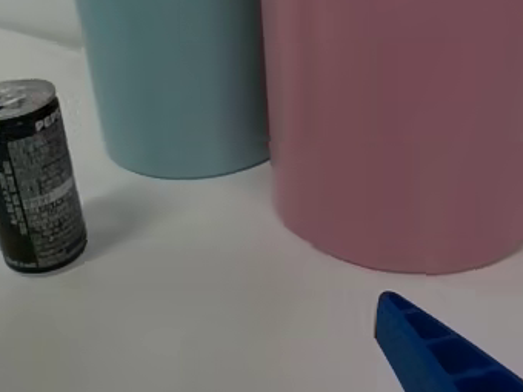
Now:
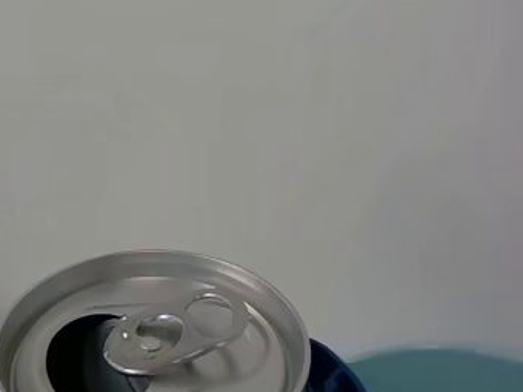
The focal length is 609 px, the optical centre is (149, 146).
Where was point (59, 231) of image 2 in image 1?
out of view
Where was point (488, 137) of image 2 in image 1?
out of view
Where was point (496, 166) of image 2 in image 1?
out of view
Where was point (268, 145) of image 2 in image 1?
out of view
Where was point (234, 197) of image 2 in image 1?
out of view
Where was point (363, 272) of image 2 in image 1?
out of view
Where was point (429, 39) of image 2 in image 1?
out of view
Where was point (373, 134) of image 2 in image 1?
out of view
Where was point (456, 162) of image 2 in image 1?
out of view
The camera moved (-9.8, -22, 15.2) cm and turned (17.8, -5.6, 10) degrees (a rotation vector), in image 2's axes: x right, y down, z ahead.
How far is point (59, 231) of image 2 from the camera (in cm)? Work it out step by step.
In image 1: out of view, so can't triangulate
Estimated depth: about 67.7 cm
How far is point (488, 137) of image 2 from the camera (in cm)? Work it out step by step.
In image 1: out of view, so can't triangulate
Estimated depth: about 30.4 cm
